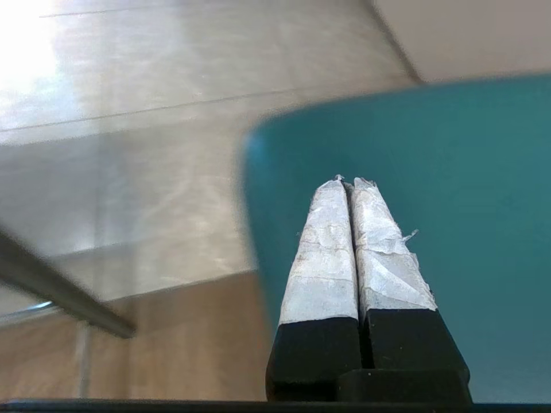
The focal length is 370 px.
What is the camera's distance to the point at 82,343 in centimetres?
83.7

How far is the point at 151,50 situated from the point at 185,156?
1.784 feet

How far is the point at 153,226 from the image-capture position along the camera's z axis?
1.002m

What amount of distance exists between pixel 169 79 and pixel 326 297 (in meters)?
1.375

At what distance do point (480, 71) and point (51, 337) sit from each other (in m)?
1.142

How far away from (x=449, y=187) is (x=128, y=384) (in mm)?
786

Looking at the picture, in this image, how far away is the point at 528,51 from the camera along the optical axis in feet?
2.238

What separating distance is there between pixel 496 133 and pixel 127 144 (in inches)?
41.87

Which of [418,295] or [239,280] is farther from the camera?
[239,280]

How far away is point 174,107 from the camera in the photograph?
49.10 inches

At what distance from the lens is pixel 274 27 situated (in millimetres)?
1494

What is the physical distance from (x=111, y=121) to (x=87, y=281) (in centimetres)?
53.9

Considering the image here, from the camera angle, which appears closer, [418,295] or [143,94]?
[418,295]

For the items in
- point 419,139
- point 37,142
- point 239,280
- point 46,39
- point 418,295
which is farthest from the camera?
point 46,39

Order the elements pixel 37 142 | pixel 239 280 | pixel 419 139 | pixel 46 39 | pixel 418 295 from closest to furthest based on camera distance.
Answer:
pixel 418 295, pixel 419 139, pixel 239 280, pixel 37 142, pixel 46 39

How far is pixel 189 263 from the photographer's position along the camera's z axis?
94.1 centimetres

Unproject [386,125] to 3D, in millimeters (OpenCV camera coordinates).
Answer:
(99, -72, 321)

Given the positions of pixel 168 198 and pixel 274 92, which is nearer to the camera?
pixel 168 198

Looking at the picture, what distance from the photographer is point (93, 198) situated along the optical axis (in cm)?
105.3

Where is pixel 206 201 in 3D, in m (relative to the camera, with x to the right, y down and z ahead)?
(-0.184, -0.015, 1.042)

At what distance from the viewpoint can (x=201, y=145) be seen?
3.787 ft

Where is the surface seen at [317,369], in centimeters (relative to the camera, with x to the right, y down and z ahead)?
(0.8, 3.1, 6.9)

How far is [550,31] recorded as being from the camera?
2.048 ft
